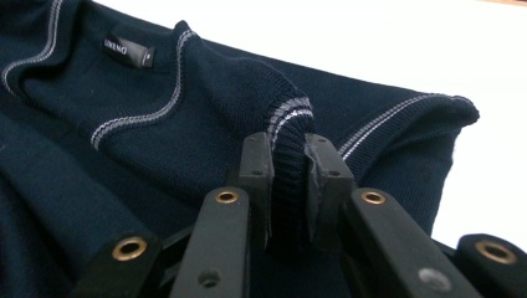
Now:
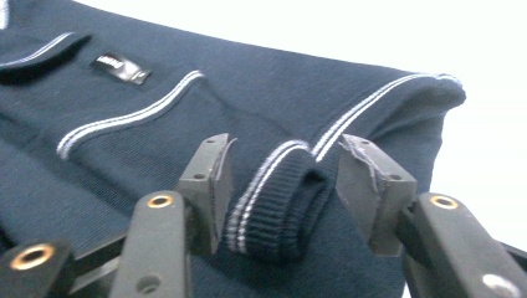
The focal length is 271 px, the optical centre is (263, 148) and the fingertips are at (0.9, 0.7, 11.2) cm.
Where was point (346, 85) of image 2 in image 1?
[363, 101]
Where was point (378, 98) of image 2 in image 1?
[394, 114]
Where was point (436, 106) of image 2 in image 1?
[449, 123]
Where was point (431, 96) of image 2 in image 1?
[445, 113]
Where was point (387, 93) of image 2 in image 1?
[403, 110]
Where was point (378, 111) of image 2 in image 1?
[394, 125]
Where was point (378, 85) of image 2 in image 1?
[394, 102]
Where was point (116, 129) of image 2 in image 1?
[143, 125]
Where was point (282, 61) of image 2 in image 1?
[303, 77]
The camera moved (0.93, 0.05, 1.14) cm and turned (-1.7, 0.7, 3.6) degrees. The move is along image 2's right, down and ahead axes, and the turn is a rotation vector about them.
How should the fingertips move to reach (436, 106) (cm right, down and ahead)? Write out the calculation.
In image 1: (449, 123)
Lens distortion: small
Corrected for the turn = (449, 123) rotated by (1.7, -0.7, -3.6) degrees = (443, 104)
Parallax in x = 443 - 436 = 7 px, too small to triangulate
Depth ≈ 17.7 cm
Right of the camera ≈ 11.5 cm
Down from the camera ≈ -2.8 cm
From the fingertips = (right, down, depth) - fingertips = (11.5, -2.8, 17.7) - (0.9, 0.7, 11.2) = (10.6, -3.5, 6.5) cm
Is that point where the fingertips would close? no
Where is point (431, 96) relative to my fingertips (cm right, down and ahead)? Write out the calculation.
In image 1: (445, 113)
Lens distortion: small
Corrected for the turn = (445, 113) rotated by (1.7, -0.7, -3.6) degrees = (438, 94)
Parallax in x = 438 - 431 = 7 px, too small to triangulate
Depth ≈ 17.3 cm
Right of the camera ≈ 10.9 cm
Down from the camera ≈ -3.4 cm
From the fingertips = (right, down, depth) - fingertips = (10.9, -3.4, 17.3) - (0.9, 0.7, 11.2) = (10.0, -4.1, 6.1) cm
Is that point where the fingertips would close? no
